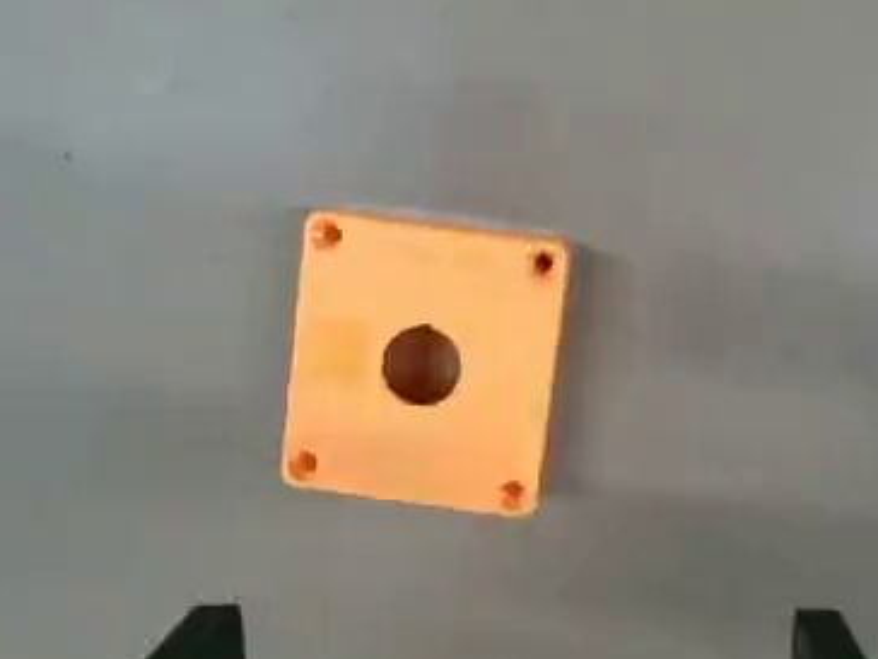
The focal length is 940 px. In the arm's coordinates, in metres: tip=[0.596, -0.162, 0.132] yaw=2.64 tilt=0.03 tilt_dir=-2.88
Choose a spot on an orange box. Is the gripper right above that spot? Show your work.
Orange box: at (375, 428)
Where the gripper would land: (540, 467)
Gap right in the picture ≈ -0.045 m
Gap up in the picture ≈ 0.012 m
Picture right, in the arm's axes = (cos(yaw), sin(yaw)) = (cos(2.64), sin(2.64)) = (-0.877, 0.481)
Picture up, in the arm's axes = (-sin(yaw), cos(yaw)) = (-0.481, -0.877)
Move = gap right * picture right + gap up * picture up = -0.045 * (-0.877, 0.481) + 0.012 * (-0.481, -0.877) = (0.034, -0.032) m
Target = tip + move = (0.596, -0.162) + (0.034, -0.032) = (0.630, -0.194) m
Distance to move = sqrt(0.034^2 + (-0.032)^2) = 0.047 m
Lined up (within 0.02 m)? 0.047 >= 0.02, so no
